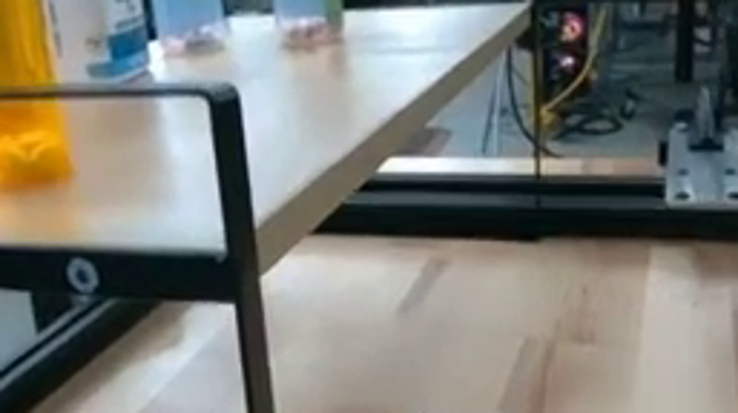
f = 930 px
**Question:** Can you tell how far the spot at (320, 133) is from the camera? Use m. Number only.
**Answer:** 0.290

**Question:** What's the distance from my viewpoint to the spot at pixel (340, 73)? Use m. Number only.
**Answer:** 0.386

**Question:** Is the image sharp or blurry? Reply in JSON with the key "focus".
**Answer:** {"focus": "blurry"}

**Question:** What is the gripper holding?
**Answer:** No gripper can be seen in the photo, and nothing is visibly being held.

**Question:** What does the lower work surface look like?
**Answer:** It is a light wood surface with some darker brown patches.

